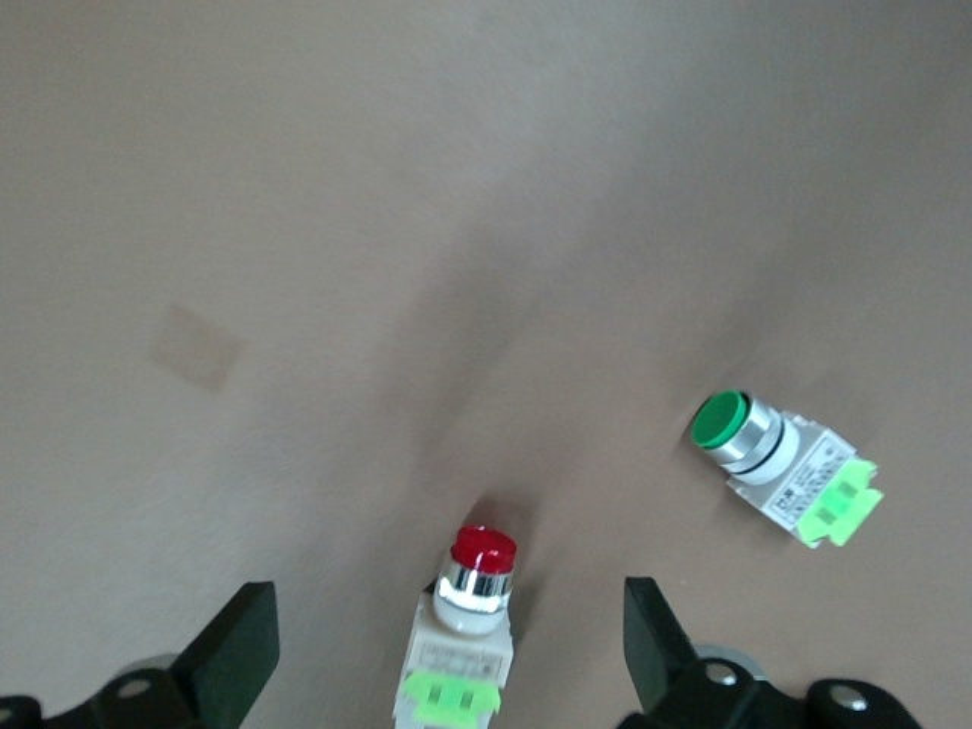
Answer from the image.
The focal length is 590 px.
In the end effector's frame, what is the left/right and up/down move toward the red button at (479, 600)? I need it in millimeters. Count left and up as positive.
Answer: (-6, -23)
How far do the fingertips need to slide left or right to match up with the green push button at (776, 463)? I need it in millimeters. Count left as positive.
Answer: -111
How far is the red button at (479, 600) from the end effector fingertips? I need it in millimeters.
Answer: 48
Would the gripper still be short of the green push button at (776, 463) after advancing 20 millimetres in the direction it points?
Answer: Yep.
